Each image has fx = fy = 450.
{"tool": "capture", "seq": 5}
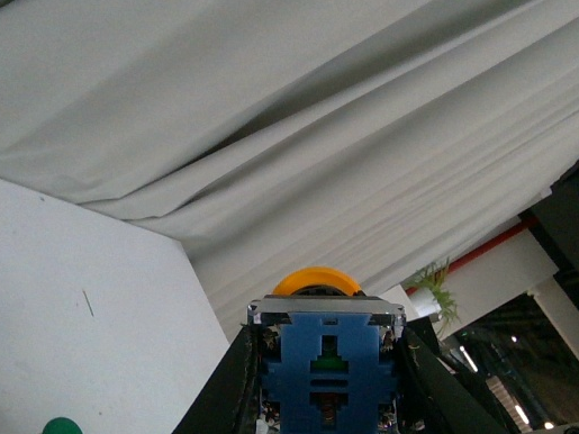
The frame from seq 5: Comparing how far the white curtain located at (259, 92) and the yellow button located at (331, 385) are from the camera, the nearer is the yellow button.
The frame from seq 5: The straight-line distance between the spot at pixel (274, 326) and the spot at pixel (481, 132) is 106 cm.
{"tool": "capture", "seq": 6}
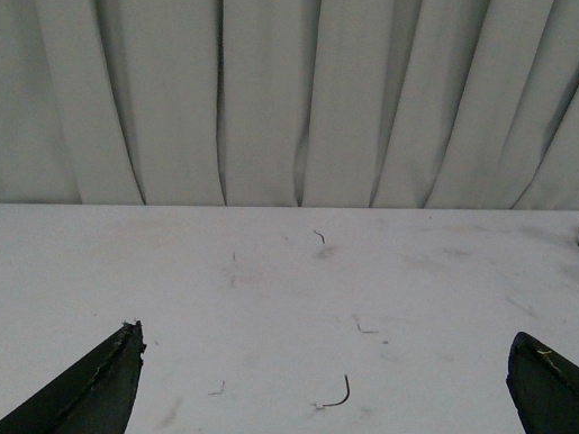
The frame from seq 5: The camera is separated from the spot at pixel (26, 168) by 52 cm.
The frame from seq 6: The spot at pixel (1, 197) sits 67 cm from the camera.
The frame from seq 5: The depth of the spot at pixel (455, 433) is 7 cm.
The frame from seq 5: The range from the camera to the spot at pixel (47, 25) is 36 cm.
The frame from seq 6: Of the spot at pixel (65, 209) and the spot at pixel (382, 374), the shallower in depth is the spot at pixel (382, 374).
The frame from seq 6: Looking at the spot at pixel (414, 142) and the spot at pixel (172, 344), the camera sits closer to the spot at pixel (172, 344).
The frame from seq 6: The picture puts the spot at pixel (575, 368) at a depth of 9 cm.
